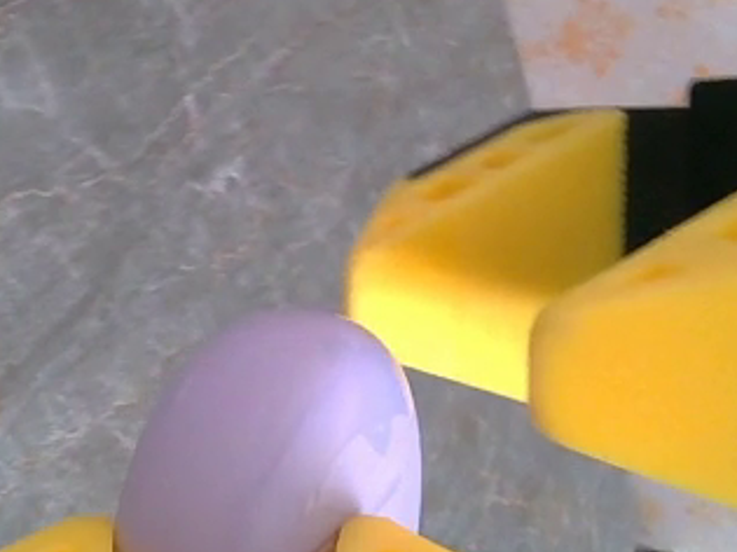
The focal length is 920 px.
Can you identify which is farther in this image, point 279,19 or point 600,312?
point 279,19

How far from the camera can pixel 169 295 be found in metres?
0.302

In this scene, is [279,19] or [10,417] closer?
[10,417]

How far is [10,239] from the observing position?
0.812ft

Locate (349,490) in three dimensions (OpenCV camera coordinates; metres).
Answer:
(-0.002, 0.021, 0.091)

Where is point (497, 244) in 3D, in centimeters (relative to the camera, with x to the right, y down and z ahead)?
(2.1, -0.5, 15.7)

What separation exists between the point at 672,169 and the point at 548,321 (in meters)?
0.083

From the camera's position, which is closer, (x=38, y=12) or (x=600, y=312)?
(x=600, y=312)

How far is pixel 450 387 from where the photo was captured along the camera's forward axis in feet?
1.547

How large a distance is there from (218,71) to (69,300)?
121 mm

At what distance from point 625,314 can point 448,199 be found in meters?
0.059

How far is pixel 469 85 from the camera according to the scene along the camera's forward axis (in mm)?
554

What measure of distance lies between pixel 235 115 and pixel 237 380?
0.273 meters

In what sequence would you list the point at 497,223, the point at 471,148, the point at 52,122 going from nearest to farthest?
1. the point at 497,223
2. the point at 471,148
3. the point at 52,122

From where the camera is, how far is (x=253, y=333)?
0.094 meters

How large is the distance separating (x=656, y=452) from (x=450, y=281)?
5.4cm

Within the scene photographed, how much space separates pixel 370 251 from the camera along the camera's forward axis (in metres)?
0.146

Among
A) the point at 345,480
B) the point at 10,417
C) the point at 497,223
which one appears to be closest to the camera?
the point at 345,480

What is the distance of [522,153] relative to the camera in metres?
0.168

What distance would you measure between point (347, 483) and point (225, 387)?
1.5 centimetres

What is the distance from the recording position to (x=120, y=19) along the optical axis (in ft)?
0.982

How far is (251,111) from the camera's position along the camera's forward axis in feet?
1.175

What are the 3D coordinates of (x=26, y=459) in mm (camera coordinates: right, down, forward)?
(-93, 51, 243)
